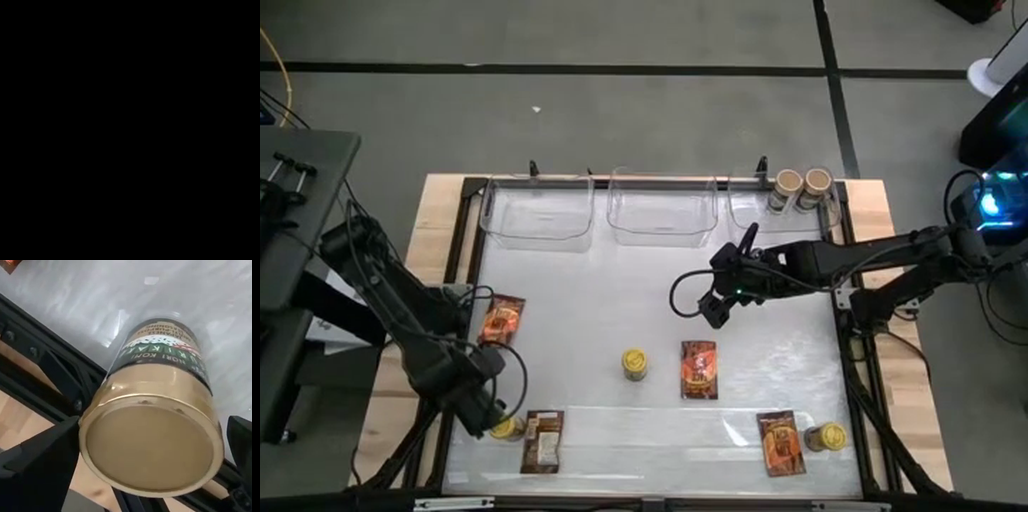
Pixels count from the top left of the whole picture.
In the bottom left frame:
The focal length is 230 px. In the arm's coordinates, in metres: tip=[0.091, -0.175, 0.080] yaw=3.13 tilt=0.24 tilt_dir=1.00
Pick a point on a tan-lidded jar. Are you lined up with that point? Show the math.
Tan-lidded jar: pixel (152, 438)
Where the gripper would land: (157, 427)
Gap right in the picture ~ -0.001 m
Gap up in the picture ~ 0.010 m, after correcting for the viewing angle (in raw pixels, the point is below the landing spot)
Picture right, in the arm's axes = (cos(yaw), sin(yaw)) = (cos(3.13), sin(3.13)) = (-1.000, 0.012)
Picture up, in the arm's axes = (-sin(yaw), cos(yaw)) = (-0.012, -1.000)
Move = gap right * picture right + gap up * picture up = -0.001 * (-1.000, 0.012) + 0.010 * (-0.012, -1.000) = (0.001, -0.010) m
New position = tip + move = (0.091, -0.175) + (0.001, -0.010) = (0.092, -0.185) m
Distance to move = sqrt(0.001**2 + (-0.010)**2) = 0.010 m
Lined up (within 0.02 m)? 0.010 < 0.02, so yes
